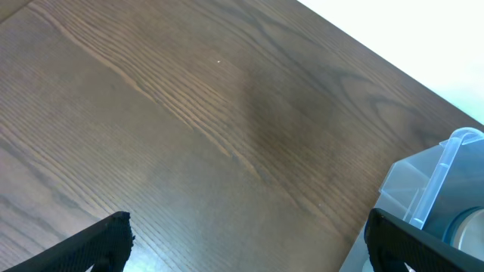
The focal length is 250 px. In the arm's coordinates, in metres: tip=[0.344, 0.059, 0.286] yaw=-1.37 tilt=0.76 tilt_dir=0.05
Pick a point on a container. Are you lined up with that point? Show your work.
Container: pixel (432, 187)
Going straight down, the gripper lands at: (213, 213)
Error right in the image ≈ 0.253 m
Error up in the image ≈ 0.032 m
Image right, in the arm's axes = (cos(yaw), sin(yaw)) = (cos(-1.37), sin(-1.37)) = (0.199, -0.980)
Image up, in the arm's axes = (-sin(yaw), cos(yaw)) = (0.980, 0.199)
Move = error right · image right + error up · image up = 0.253 · (0.199, -0.980) + 0.032 · (0.980, 0.199) = (0.082, -0.242) m
Goal = tip + move = (0.344, 0.059) + (0.082, -0.242) = (0.426, -0.183) m
Length of the move = √(0.082² + (-0.242)²) = 0.256 m
Lined up (within 0.02 m)? 0.256 ≥ 0.02, so no
